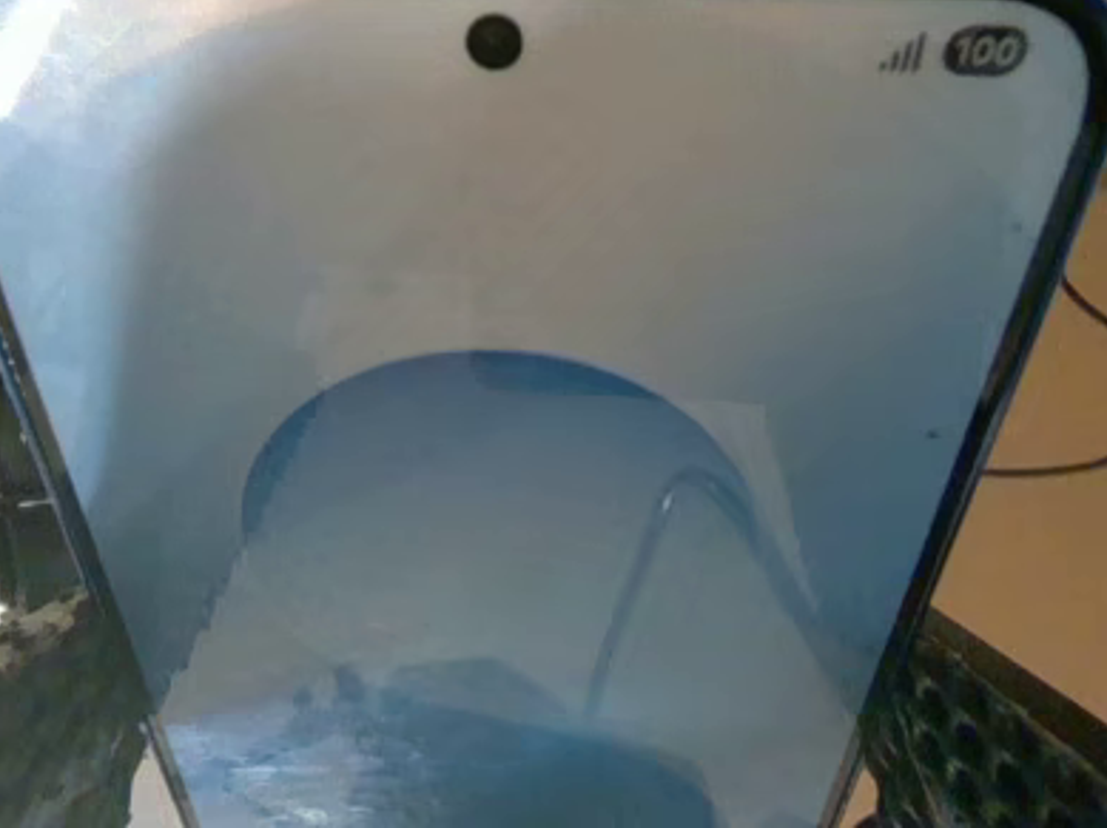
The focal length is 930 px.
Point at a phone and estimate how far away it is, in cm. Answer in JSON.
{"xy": [516, 240], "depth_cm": 6.4}
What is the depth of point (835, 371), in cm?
6.9
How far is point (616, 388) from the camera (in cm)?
7.0
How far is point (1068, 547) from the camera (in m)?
0.741
